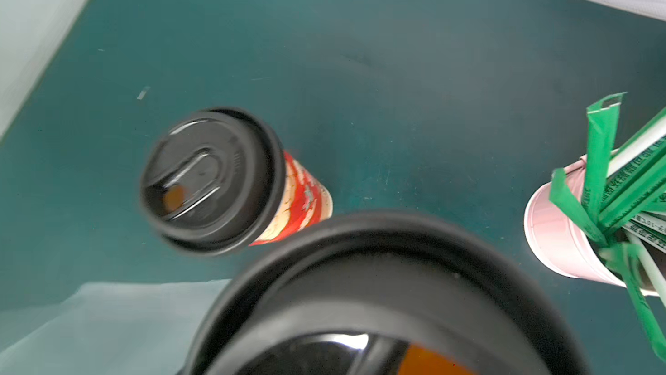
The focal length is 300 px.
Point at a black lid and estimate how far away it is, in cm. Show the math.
Location: (214, 171)
Opposite edges: (157, 144), (271, 218)
Apparent size = sqrt((271 - 157)^2 + (218 - 144)^2) = 136 px
Actual size ≈ 7.8 cm
Distance = focal length * actual size / apparent size = 300 * 7.8 / 136 = 17.2 cm
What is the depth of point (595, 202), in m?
0.207
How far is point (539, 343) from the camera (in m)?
0.066
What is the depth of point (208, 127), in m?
0.180
